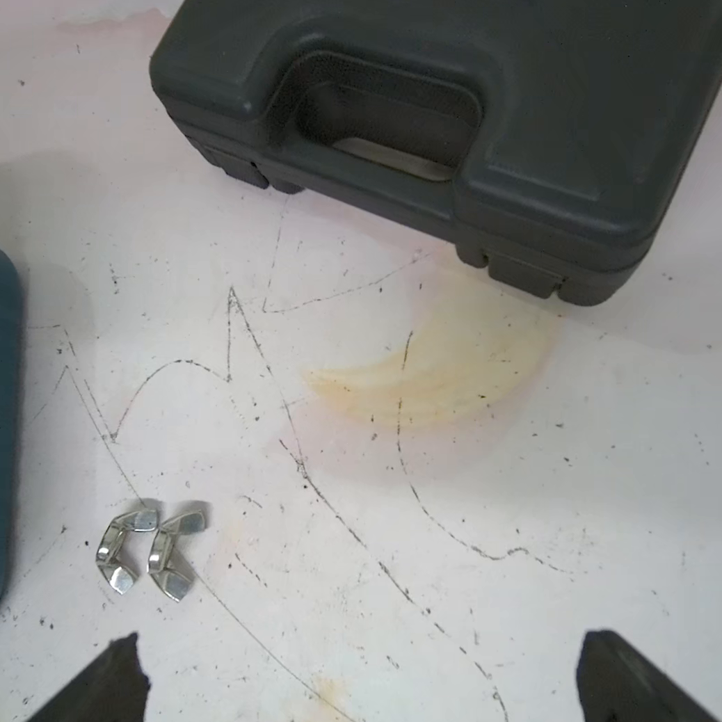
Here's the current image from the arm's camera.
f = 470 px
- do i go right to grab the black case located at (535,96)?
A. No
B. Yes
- B
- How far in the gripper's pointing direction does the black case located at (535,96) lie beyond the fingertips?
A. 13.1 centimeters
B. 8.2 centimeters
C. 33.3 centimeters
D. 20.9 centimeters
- A
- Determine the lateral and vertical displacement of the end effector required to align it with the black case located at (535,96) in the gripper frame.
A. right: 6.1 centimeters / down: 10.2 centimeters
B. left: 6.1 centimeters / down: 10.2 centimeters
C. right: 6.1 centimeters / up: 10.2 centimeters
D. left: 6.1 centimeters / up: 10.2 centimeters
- C
